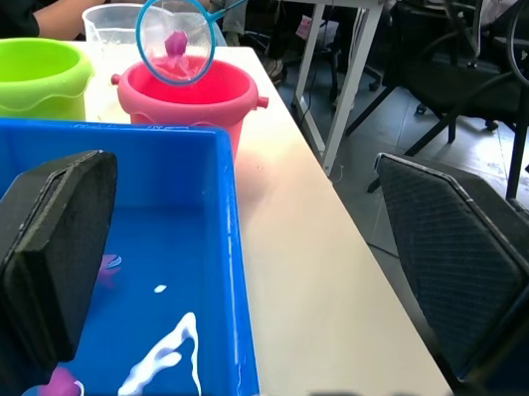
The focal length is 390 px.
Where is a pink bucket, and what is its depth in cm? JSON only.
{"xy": [222, 93], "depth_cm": 33.8}
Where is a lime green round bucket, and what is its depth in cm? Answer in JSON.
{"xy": [10, 90], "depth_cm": 28.2}
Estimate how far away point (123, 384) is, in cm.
18.9
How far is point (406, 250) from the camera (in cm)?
8.5
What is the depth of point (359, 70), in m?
1.259
